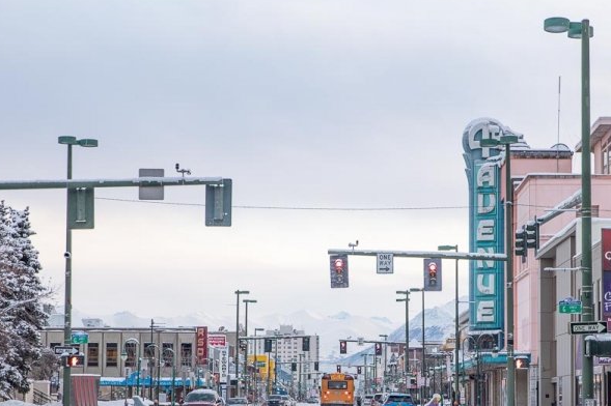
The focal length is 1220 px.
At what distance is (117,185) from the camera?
28369 mm

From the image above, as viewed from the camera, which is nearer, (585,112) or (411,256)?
(585,112)

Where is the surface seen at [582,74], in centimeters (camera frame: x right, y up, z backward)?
(721, 336, -3179)

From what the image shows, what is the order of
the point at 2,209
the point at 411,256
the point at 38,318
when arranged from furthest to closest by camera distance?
1. the point at 38,318
2. the point at 2,209
3. the point at 411,256

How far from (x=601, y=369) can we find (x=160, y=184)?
28400mm

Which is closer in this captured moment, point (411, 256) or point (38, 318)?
point (411, 256)

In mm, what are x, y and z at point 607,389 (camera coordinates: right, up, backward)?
(12474, -7736, -50204)

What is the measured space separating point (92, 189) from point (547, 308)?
4249cm

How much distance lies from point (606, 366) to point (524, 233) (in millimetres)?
13951

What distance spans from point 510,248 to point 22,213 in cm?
4229

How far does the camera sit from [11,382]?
7017 centimetres

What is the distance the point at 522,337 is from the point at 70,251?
1507 inches

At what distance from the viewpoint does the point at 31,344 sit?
237 ft

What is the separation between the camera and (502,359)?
244 ft

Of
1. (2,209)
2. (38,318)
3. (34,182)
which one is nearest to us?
(34,182)

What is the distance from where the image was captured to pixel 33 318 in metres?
73.0

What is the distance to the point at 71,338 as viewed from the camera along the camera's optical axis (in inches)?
1799

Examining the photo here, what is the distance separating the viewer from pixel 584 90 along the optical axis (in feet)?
104

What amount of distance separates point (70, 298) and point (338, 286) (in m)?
9.95

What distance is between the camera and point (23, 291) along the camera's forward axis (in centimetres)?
7195

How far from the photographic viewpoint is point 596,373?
51.6 metres

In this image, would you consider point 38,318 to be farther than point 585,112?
Yes

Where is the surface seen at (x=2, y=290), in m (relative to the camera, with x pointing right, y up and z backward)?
(-13.55, -3.92, -54.78)
